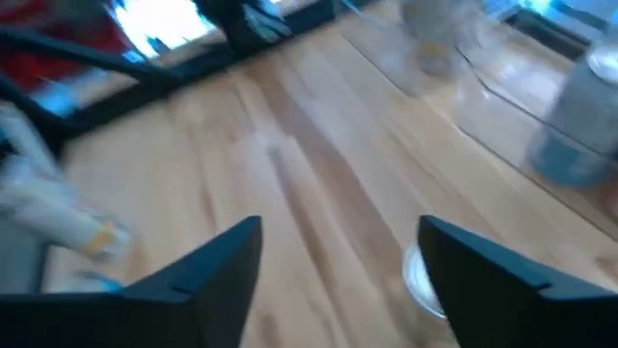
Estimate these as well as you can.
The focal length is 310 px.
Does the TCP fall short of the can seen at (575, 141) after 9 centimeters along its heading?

yes

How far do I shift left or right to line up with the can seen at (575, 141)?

right by 0.206 meters

